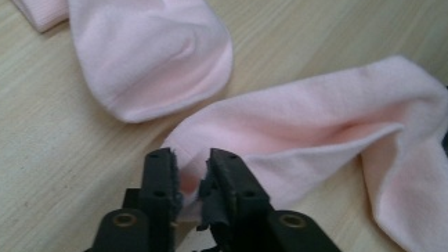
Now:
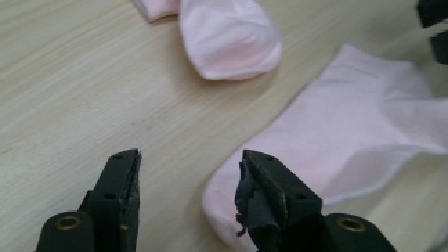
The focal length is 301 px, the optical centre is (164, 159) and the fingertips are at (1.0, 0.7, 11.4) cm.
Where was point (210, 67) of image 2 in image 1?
[129, 104]
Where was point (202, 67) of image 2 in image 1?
[116, 107]
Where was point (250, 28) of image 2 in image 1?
[184, 34]
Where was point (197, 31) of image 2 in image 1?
[102, 50]
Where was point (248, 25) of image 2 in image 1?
[180, 30]
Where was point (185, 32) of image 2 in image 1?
[84, 56]
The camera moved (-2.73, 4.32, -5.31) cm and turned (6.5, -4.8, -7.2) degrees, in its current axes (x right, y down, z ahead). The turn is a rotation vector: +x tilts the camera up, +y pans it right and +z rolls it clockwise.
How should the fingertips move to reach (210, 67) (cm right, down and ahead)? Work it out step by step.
Match in image 1: (129, 104)
Lens distortion: small
With the camera's turn undone = (129, 104) rotated by (-6.5, 4.8, 7.2) degrees = (160, 137)
Parallax in y = 137 - 67 = 70 px
Pixels from centre = 137 - 159 = -22 px
Depth = (focal length * move down - pixels from centre * move ahead) / parallax = (301 * 4.32 - (-22) * (-5.31)) / 70 = (1300.32 - 116.82) / 70 = 1183.5 / 70 = 16.9 cm
Right of the camera = (x - centre x) * depth / focal length = (210 - 164) * 16.9 / 301 = 2.6 cm
Down from the camera = (y - centre y) * depth / focal length = (67 - 159) * 16.9 / 301 = -5.2 cm
Offset = (right, down, depth) - fingertips = (2.6, -5.2, 16.9) - (1.0, 0.7, 11.4) = (1.6, -5.9, 5.5) cm
If I closed now, would that point be between the fingertips? no
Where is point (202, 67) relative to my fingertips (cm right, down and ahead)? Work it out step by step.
Match in image 1: (116, 107)
Lens distortion: small
With the camera's turn undone = (116, 107) rotated by (-6.5, 4.8, 7.2) degrees = (147, 138)
Parallax in y = 138 - 67 = 71 px
Pixels from centre = 138 - 159 = -21 px
Depth = (focal length * move down - pixels from centre * move ahead) / parallax = (301 * 4.32 - (-21) * (-5.31)) / 71 = (1300.32 - 111.51) / 71 = 1188.81 / 71 = 16.7 cm
Right of the camera = (x - centre x) * depth / focal length = (202 - 164) * 16.7 / 301 = 2.1 cm
Down from the camera = (y - centre y) * depth / focal length = (67 - 159) * 16.7 / 301 = -5.1 cm
Offset = (right, down, depth) - fingertips = (2.1, -5.1, 16.7) - (1.0, 0.7, 11.4) = (1.1, -5.8, 5.3) cm
If I closed now, would that point be between the fingertips? no
